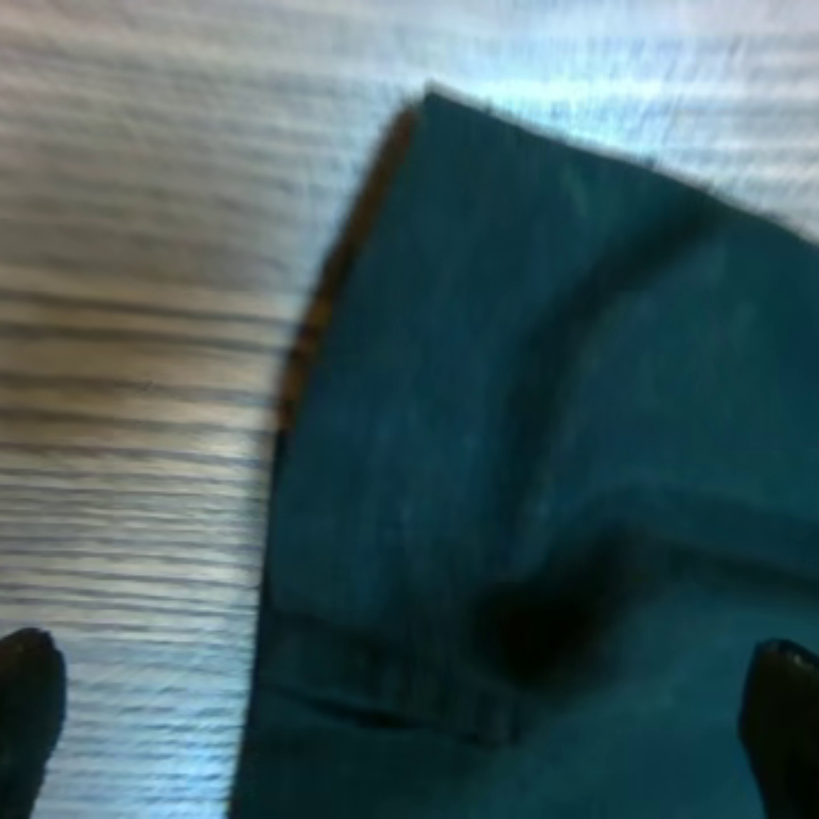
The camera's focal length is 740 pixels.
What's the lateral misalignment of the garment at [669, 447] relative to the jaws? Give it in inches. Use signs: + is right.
2.2
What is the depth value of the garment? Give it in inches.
6.0
